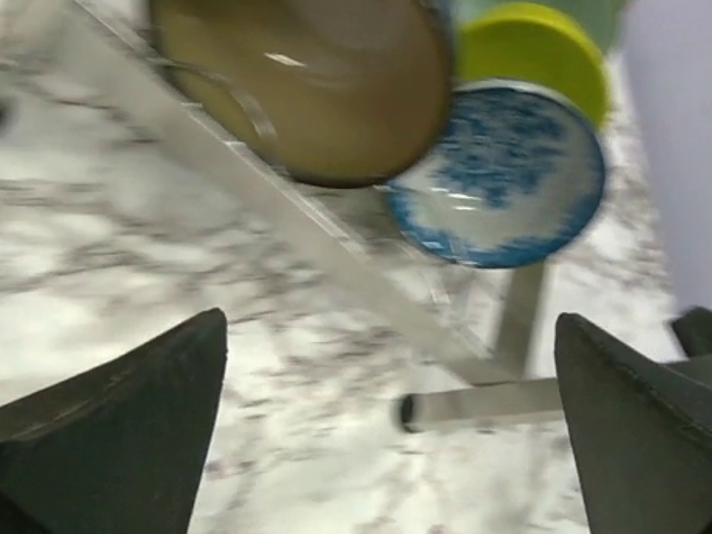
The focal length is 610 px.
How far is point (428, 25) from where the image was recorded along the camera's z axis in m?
0.202

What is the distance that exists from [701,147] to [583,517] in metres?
0.466

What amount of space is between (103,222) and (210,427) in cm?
16.2

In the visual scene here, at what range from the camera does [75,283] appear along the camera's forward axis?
26.3 centimetres

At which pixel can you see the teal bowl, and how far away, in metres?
(305,49), 0.252 metres

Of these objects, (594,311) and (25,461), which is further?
(594,311)

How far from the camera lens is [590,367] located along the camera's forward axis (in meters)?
0.117

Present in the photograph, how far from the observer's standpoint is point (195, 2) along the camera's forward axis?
0.232 meters

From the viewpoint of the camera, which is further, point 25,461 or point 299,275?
point 299,275

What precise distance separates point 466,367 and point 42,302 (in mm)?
198

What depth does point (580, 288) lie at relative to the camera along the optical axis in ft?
1.772

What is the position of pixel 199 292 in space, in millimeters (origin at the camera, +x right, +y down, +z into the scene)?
(-73, 12, 297)

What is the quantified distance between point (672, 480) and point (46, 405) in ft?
0.294

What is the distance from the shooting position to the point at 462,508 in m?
0.384

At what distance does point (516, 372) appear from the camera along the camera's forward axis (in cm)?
33.0

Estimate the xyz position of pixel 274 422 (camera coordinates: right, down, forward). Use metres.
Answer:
(-0.040, 0.077, 0.310)

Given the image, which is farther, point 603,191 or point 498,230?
point 498,230

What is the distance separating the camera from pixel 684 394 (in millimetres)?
90
